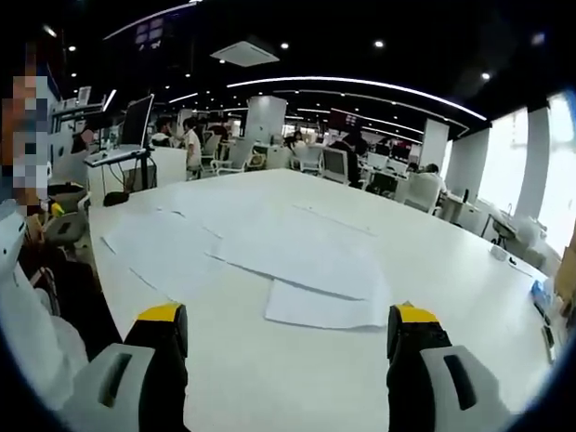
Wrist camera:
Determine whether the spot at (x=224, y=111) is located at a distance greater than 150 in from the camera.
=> yes
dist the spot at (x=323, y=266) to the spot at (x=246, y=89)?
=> 5870 mm
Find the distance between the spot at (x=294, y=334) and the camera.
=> 210 mm
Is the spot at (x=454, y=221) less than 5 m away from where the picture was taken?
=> yes
